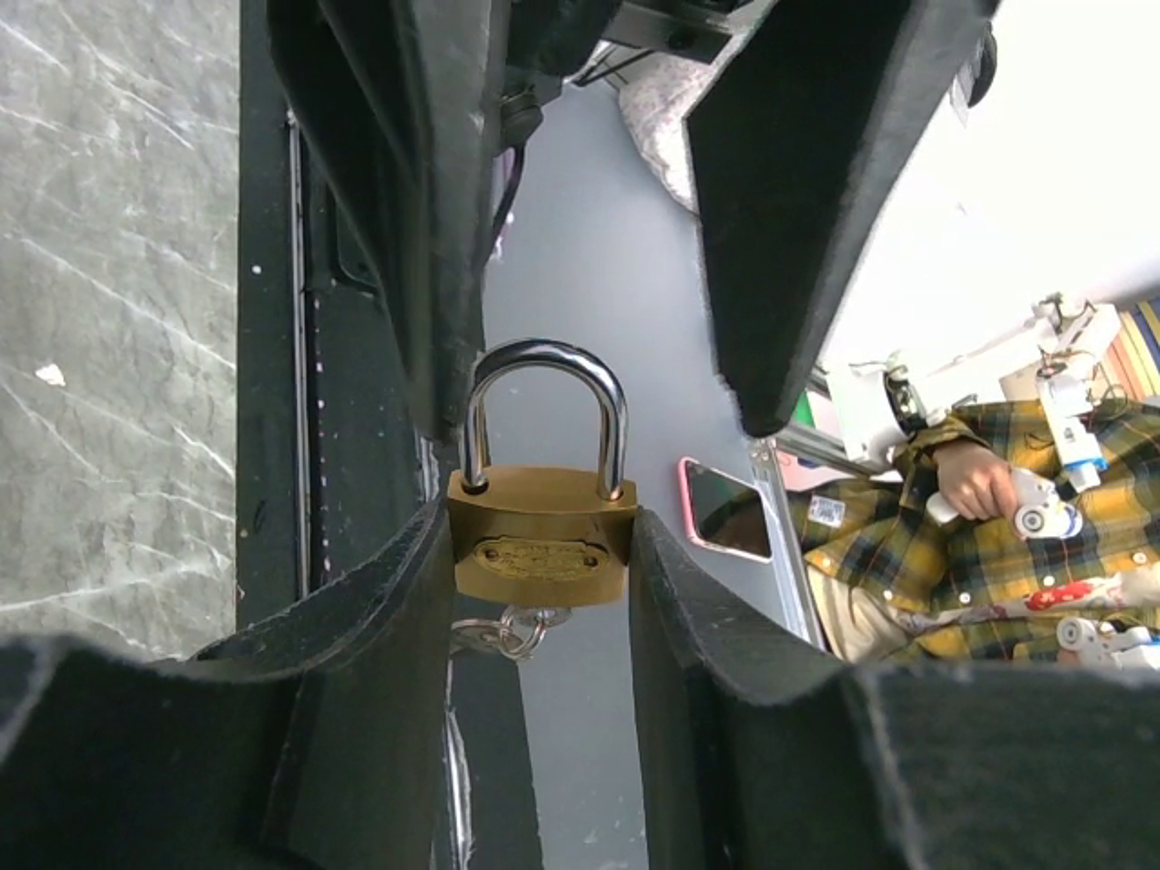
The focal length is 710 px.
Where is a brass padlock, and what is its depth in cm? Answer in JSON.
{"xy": [541, 535], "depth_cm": 13.9}
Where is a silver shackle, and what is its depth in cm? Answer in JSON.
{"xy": [533, 352], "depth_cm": 13.4}
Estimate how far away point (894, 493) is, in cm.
105.0
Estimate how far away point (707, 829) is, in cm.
6.4
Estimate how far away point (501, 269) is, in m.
0.52
